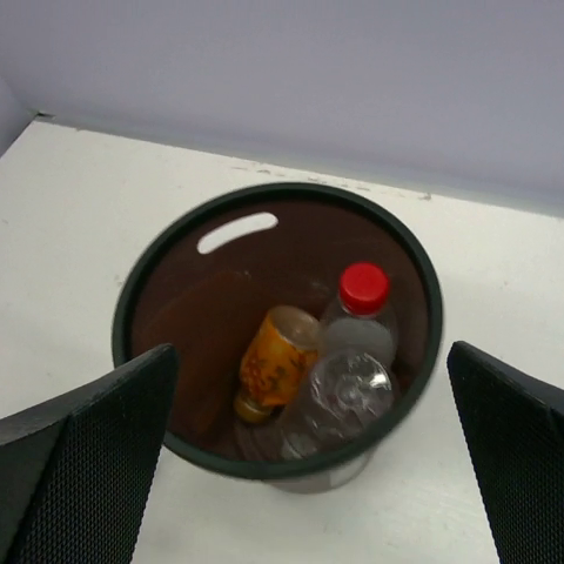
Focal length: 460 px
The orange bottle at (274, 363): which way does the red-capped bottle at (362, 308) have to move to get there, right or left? Left.
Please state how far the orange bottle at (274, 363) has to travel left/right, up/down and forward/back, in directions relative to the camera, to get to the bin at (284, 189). 15 mm to the right, 132 mm up and 79 mm back.
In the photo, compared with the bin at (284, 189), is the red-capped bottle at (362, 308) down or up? Down.
